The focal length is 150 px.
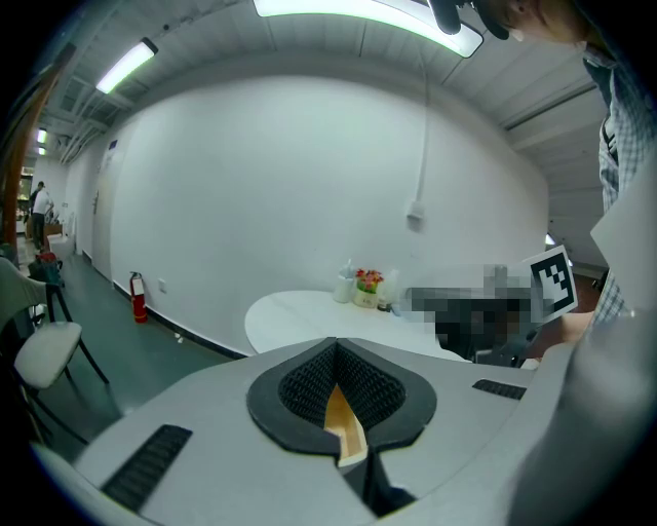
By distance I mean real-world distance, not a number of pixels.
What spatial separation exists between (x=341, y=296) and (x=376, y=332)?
0.25 meters

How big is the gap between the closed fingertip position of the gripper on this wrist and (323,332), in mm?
406

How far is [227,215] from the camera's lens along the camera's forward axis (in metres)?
0.82

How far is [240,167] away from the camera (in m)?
0.78

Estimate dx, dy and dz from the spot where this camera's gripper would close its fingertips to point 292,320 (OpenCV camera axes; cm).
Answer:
(-14.4, 14.5, 39.2)

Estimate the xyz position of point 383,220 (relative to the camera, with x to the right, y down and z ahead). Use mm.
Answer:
(290, -236, 836)

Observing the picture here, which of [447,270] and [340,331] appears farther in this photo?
[447,270]

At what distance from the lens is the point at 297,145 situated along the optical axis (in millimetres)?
769

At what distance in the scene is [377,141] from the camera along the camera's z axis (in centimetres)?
76.6

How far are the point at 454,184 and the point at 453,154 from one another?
22.6cm

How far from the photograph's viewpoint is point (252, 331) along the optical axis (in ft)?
1.27

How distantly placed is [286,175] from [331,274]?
0.62 m

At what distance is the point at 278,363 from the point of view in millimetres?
70

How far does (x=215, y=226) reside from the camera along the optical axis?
831 millimetres

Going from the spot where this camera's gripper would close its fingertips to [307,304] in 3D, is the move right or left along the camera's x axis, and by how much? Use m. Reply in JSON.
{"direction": "left", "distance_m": 0.113}

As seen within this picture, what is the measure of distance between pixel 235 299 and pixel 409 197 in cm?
123.9

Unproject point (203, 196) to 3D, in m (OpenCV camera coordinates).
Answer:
(-0.843, -0.431, 0.804)

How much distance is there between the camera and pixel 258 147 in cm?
76.6

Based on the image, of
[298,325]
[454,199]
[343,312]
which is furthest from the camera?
[454,199]

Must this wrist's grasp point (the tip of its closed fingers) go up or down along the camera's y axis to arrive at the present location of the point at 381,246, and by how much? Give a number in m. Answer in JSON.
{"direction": "up", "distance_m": 0.145}

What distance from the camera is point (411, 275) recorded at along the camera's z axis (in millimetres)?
878

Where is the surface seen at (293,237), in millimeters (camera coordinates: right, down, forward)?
(-217, -136, 844)

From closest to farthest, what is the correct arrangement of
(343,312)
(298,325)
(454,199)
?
(298,325) < (343,312) < (454,199)

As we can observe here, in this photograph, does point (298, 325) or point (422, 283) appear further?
point (422, 283)

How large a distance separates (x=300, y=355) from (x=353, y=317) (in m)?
0.57

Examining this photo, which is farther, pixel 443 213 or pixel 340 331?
pixel 443 213

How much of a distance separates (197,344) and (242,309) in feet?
2.07
